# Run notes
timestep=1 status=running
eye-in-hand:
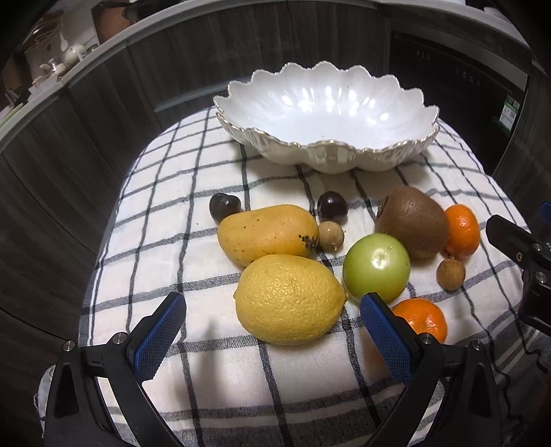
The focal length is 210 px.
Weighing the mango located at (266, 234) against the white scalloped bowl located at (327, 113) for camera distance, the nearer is the mango.
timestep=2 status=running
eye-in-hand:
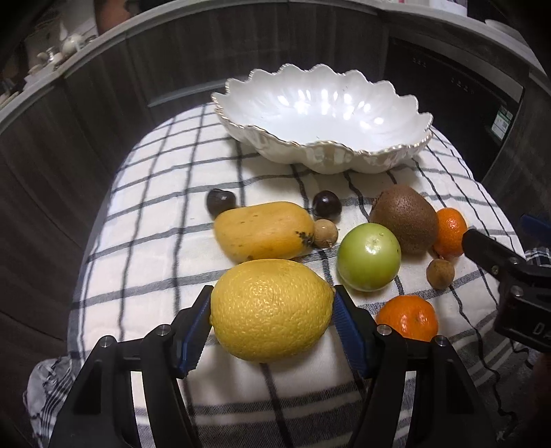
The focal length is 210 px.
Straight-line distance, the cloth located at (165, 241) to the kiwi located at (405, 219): 20.6 cm.
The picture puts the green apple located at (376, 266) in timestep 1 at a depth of 11.6 cm.
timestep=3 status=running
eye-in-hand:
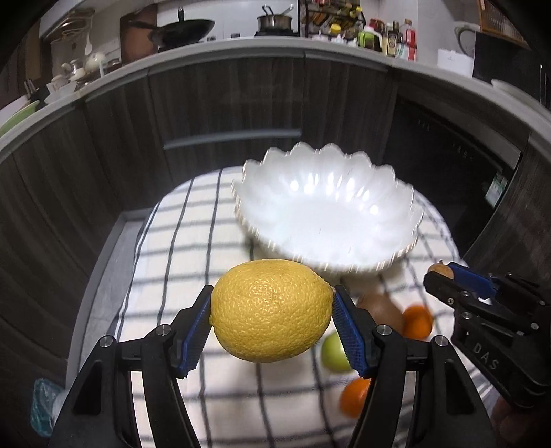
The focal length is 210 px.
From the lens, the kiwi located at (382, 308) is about 18.7 cm away.
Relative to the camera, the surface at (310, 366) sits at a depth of 19.0 cm.
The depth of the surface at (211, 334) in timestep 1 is 13.8 cm.
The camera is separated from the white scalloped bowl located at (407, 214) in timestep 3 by 28.2 cm.
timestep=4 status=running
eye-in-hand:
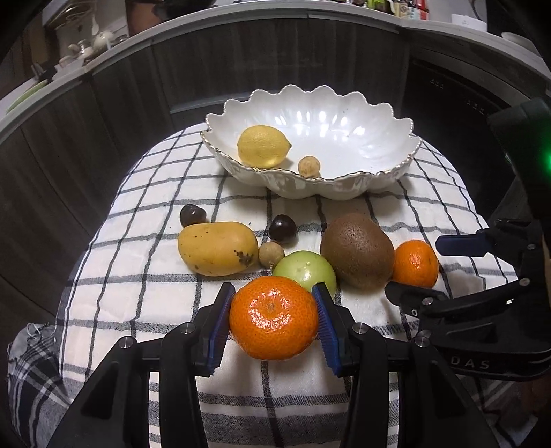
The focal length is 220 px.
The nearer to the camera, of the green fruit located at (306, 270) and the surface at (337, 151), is the green fruit located at (306, 270).
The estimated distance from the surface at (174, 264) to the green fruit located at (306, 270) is 13.2 cm.
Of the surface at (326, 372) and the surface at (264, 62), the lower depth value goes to the surface at (326, 372).
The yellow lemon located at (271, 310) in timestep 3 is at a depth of 8.2 cm.
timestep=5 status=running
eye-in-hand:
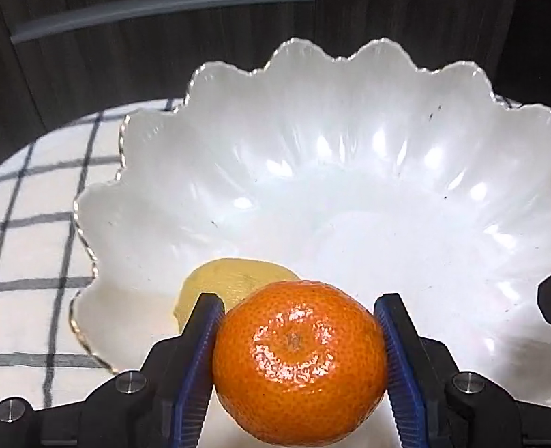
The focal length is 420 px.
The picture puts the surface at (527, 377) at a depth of 17.6 cm.
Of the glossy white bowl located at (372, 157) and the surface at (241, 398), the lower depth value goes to the surface at (241, 398).
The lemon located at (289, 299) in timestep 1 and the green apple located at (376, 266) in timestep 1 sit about 5.8 cm from each other.
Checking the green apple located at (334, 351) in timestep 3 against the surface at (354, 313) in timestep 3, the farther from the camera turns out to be the green apple located at (334, 351) in timestep 3.
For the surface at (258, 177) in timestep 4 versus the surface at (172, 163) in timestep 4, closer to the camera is the surface at (258, 177) in timestep 4.
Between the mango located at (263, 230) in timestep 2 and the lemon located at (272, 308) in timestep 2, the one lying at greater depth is the mango.
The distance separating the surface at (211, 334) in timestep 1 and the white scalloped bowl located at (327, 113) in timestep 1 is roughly 32.6 cm.
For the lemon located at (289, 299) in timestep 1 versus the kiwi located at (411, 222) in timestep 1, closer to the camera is the lemon.
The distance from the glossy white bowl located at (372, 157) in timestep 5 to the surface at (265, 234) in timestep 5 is 9.5 cm.
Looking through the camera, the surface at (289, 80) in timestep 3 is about 63.5 cm away.
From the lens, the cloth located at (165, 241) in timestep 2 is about 18.3 cm away.
